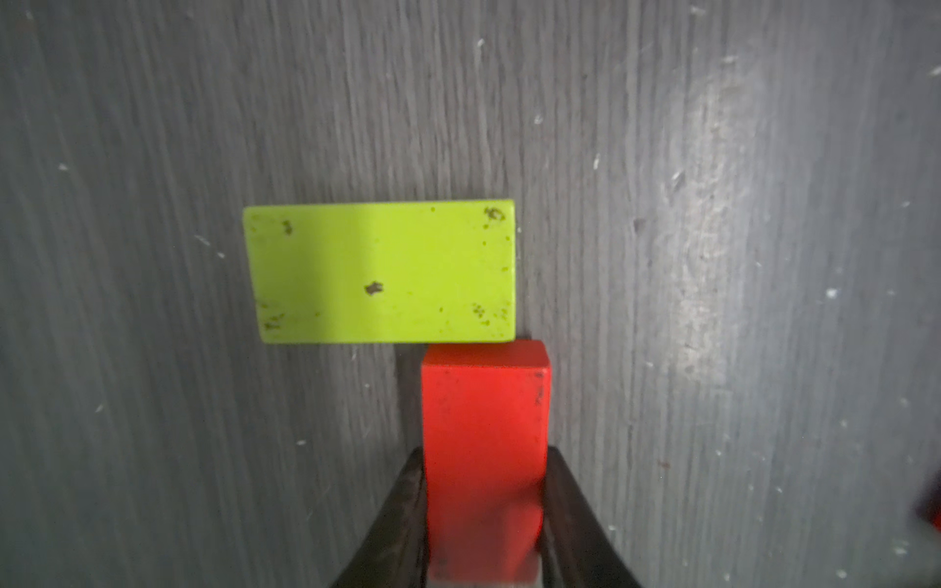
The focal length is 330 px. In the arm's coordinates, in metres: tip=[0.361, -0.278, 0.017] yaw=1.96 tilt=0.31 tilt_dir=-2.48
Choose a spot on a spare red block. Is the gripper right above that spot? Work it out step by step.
Spare red block: at (483, 402)
Spot straight below the gripper: (480, 468)
Gap right in the image ≈ 0.002 m
Gap up in the image ≈ 0.028 m
Image right, in the arm's axes = (cos(yaw), sin(yaw)) = (cos(1.96), sin(1.96)) = (-0.379, 0.925)
Image up, in the arm's axes = (-sin(yaw), cos(yaw)) = (-0.925, -0.379)
Move = gap right × image right + gap up × image up = 0.002 × (-0.379, 0.925) + 0.028 × (-0.925, -0.379) = (-0.027, -0.009) m
Target = tip + move = (0.361, -0.278) + (-0.027, -0.009) = (0.334, -0.287) m
Distance to move = √((-0.027)² + (-0.009)²) = 0.028 m
Lined up (within 0.02 m)? 0.028 ≥ 0.02, so no
